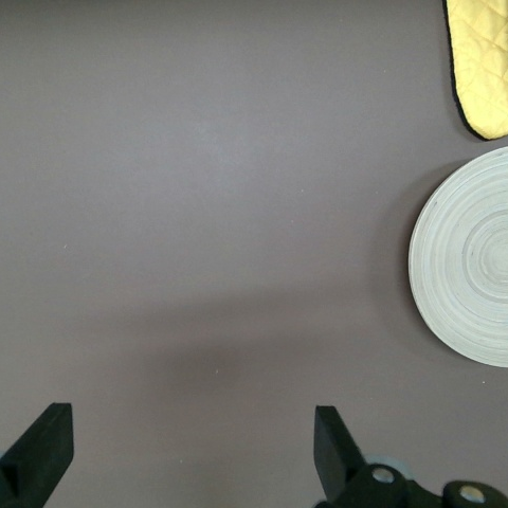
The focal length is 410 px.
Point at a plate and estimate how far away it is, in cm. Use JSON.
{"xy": [483, 253], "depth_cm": 55.7}
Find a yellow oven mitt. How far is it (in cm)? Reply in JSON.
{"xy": [483, 29], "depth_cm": 53.0}
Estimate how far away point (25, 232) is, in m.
0.56
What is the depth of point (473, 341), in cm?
56.5
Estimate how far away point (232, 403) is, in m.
0.59
